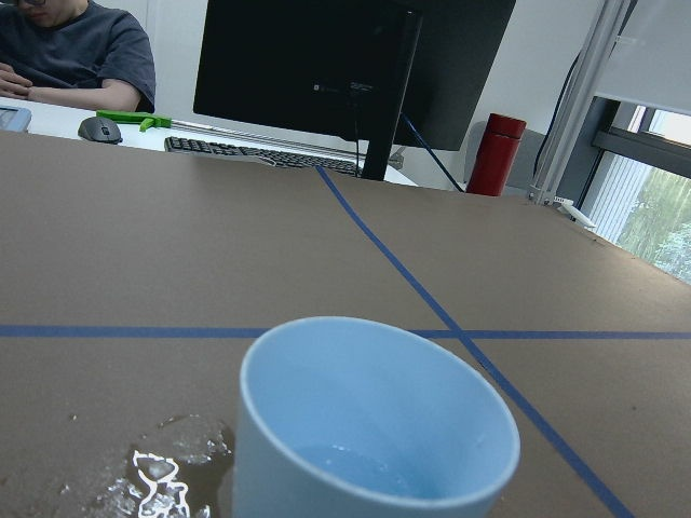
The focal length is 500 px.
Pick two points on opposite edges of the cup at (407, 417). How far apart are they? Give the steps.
Physical span ≈ 9.4 cm
Endpoints: (239, 417), (512, 417)
Span in the image = 512 - 239 = 273 px
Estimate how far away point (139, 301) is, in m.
0.31
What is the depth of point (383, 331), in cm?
20.2
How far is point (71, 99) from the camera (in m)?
1.26
